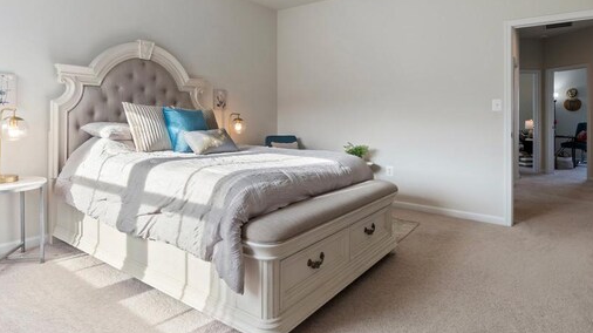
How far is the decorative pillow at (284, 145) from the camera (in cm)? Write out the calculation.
Endpoints: (270, 144), (298, 144)
Physical size ≈ 36.4 cm
Apparent size = 298 - 270 = 28 px
Focal length ≈ 370 px
Distance from the camera = focal length * physical size / apparent size = 370 * 36.4 / 28 = 481.0 cm
